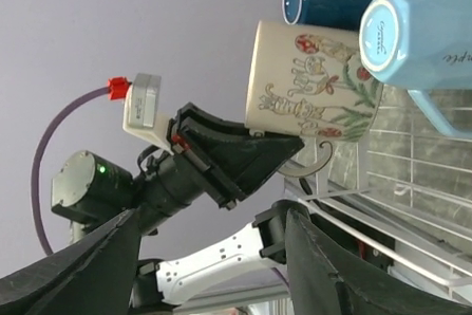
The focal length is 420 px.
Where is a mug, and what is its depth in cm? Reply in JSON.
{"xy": [313, 89], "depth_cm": 35.4}
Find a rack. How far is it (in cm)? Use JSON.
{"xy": [467, 210], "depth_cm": 42.1}
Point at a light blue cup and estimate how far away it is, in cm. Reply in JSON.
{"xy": [432, 29], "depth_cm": 24.8}
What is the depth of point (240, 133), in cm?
42.0
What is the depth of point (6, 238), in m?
0.803
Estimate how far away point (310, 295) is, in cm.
10.0
